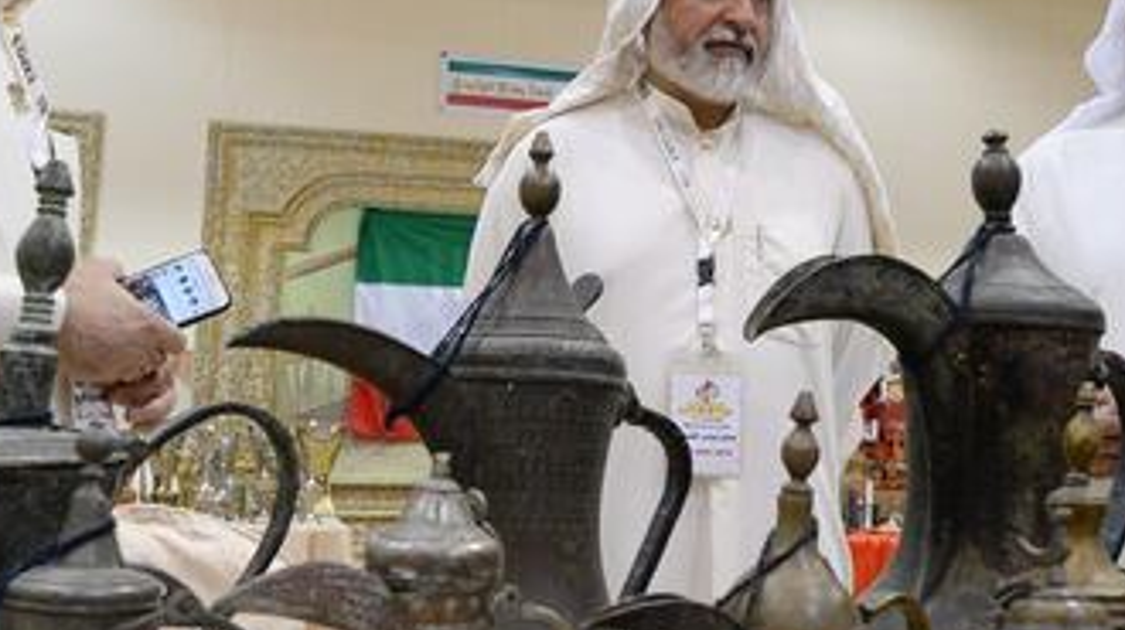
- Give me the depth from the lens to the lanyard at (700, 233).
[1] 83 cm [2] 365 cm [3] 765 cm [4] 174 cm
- [4] 174 cm
